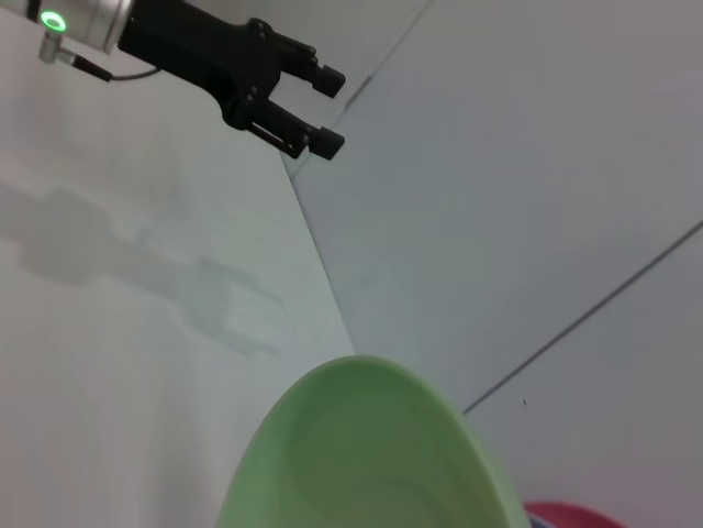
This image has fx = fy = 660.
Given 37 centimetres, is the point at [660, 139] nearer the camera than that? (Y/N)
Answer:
N.
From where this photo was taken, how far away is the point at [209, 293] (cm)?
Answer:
59.2
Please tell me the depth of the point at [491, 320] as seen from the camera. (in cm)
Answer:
56.3
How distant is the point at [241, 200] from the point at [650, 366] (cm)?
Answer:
45.4
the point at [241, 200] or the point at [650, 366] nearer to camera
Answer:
point at [650, 366]
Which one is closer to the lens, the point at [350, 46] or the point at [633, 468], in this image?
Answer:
point at [633, 468]
